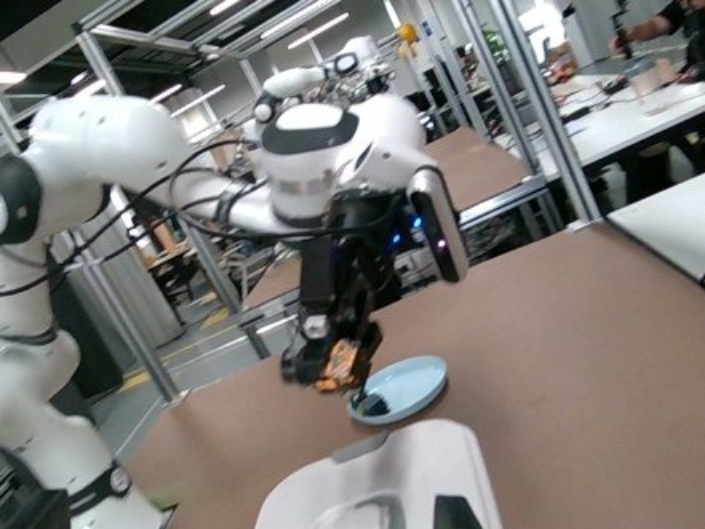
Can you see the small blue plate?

yes

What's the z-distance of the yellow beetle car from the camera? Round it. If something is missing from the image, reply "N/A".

N/A

